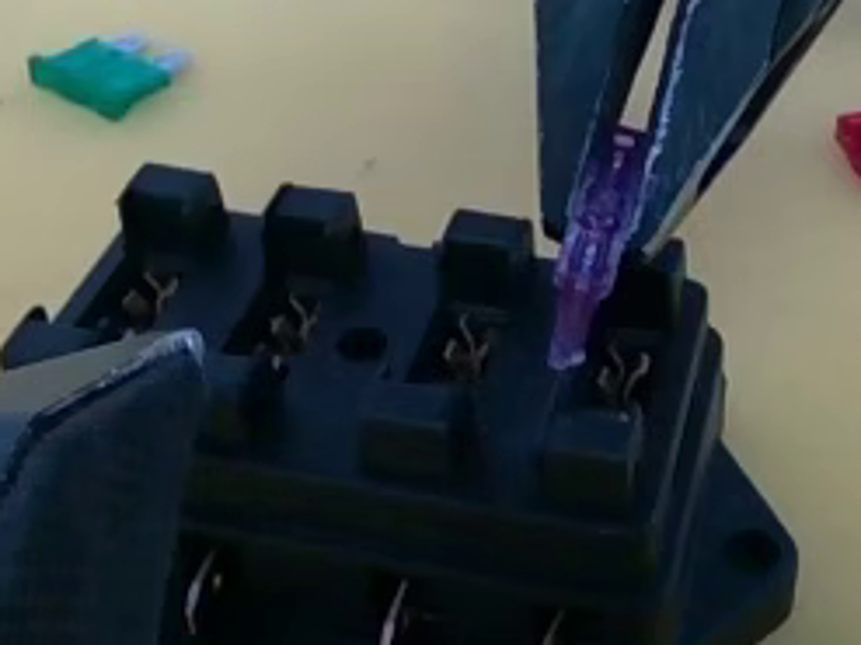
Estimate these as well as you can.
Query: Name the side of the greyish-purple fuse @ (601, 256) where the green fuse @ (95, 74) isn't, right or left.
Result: Right.
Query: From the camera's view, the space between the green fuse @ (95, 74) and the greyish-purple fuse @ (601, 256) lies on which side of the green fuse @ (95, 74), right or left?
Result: Right.
